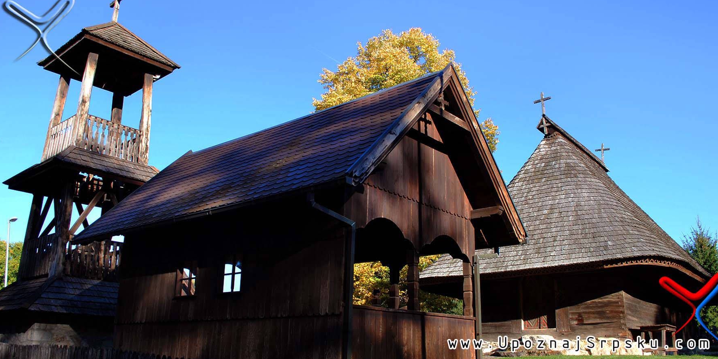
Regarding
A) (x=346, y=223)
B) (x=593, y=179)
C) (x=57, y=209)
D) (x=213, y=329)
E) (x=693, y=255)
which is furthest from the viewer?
(x=693, y=255)

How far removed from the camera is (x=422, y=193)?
11.6 metres

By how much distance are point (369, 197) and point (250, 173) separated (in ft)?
9.86

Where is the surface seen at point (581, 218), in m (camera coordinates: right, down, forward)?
(7.48, 1.32, 19.84)

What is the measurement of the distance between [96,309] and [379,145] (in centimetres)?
1145

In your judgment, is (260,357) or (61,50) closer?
(260,357)

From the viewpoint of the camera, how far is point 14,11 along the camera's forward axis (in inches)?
418

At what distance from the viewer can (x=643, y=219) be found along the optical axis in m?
22.2

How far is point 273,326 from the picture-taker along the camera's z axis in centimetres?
1039

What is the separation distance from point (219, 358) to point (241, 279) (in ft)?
5.02

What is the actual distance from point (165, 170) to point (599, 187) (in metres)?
15.0

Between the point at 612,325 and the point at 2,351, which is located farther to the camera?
the point at 612,325

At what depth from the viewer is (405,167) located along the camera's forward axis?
37.1 ft

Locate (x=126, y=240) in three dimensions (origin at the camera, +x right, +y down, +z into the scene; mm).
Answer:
(-5732, 1505, 14786)

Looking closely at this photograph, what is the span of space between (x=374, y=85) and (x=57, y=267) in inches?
591

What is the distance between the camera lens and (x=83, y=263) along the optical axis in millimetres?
17806

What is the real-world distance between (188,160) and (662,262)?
14383 millimetres

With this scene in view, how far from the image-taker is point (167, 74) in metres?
20.4

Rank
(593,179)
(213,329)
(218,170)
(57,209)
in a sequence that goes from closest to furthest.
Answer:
(213,329) → (218,170) → (57,209) → (593,179)

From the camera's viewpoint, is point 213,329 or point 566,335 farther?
point 566,335

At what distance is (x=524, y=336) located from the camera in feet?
61.4

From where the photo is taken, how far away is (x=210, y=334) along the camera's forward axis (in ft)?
38.0

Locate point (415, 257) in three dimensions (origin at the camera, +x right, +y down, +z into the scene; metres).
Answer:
(1.04, 1.43, 10.92)
